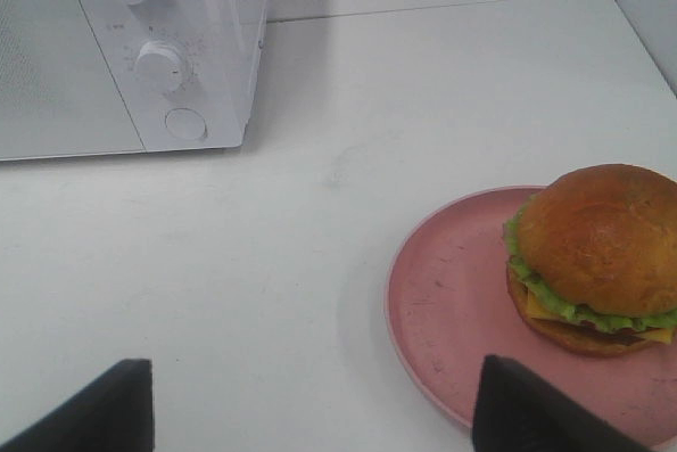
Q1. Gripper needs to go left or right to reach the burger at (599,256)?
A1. right

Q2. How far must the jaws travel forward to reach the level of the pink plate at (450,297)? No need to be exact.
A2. 27 centimeters

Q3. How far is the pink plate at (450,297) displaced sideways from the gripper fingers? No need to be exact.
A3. right 10 centimeters

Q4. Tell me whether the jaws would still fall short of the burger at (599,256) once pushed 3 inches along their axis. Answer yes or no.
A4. yes

